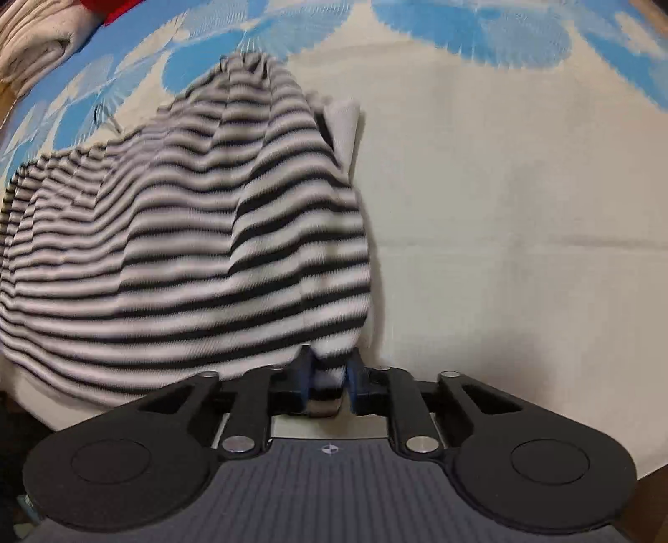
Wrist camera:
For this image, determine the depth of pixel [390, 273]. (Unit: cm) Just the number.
20.1

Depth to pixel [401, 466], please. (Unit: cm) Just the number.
5.1

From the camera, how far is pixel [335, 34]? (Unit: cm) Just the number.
27.1

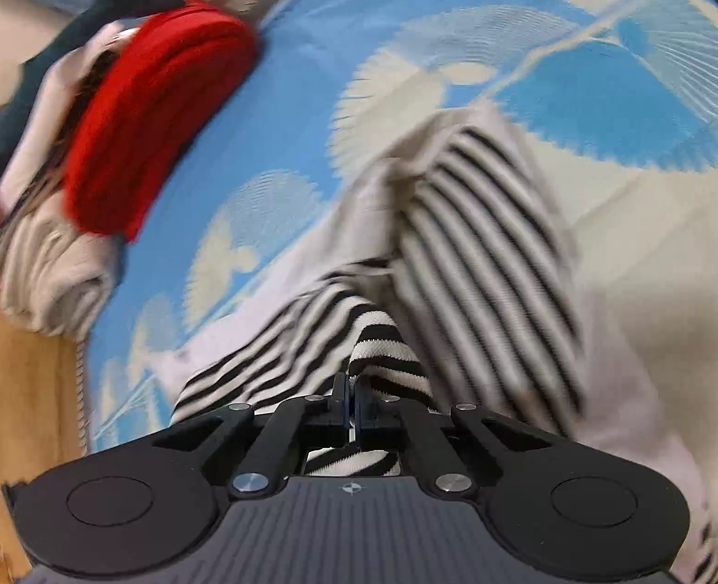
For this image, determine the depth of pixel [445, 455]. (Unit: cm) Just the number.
6.5

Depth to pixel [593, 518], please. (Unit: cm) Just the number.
3.9

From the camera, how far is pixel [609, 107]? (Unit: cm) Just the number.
17.1

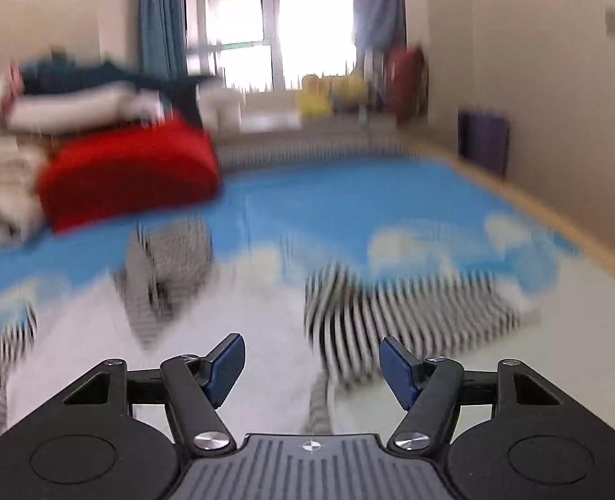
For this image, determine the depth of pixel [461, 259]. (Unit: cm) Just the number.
59.6

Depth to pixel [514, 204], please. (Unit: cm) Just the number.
79.0

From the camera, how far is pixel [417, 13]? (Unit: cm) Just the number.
127.7

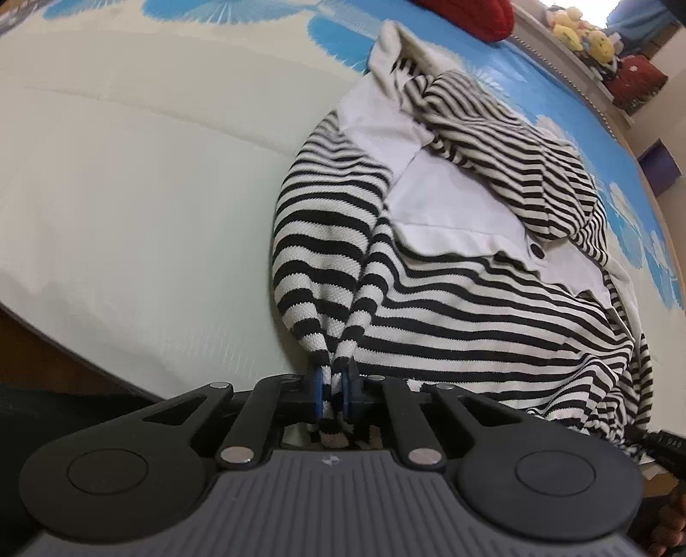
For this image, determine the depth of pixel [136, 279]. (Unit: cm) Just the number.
18.3

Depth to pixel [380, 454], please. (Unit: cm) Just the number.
6.1

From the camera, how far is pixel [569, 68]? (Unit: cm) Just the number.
90.2

